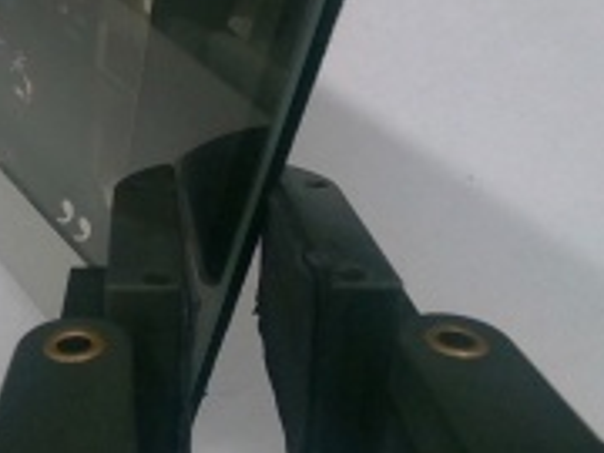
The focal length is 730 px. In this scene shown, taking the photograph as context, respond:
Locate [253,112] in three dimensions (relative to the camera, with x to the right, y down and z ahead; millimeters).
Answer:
(-5, -12, 78)

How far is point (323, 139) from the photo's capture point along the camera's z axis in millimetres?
198

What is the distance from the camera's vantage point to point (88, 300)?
0.08m

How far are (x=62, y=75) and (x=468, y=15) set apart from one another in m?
0.17

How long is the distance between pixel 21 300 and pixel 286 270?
94mm

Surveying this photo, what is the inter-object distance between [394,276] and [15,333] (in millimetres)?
104

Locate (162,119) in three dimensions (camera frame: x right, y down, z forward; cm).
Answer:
(-1.7, -1.3, 8.8)

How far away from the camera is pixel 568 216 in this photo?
0.19 meters

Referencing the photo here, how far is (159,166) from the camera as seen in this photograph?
0.09 meters

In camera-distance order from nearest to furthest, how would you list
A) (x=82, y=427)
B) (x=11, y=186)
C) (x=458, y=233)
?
(x=82, y=427)
(x=11, y=186)
(x=458, y=233)

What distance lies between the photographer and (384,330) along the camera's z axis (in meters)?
0.08

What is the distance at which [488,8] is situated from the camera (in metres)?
0.24

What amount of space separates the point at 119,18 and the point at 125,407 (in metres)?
0.05

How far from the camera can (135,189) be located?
0.09m

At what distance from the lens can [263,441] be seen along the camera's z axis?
0.15m

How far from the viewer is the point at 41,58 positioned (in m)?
0.11

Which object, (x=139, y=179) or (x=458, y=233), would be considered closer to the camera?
(x=139, y=179)

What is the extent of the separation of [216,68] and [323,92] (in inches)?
5.17

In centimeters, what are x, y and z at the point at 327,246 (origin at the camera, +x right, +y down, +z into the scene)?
(0.2, 0.2, 8.3)

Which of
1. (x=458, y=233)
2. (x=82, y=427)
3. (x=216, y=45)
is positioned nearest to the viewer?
(x=82, y=427)

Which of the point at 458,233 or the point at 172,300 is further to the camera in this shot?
the point at 458,233

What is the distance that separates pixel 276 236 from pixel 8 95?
0.243 ft

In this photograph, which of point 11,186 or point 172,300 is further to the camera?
point 11,186
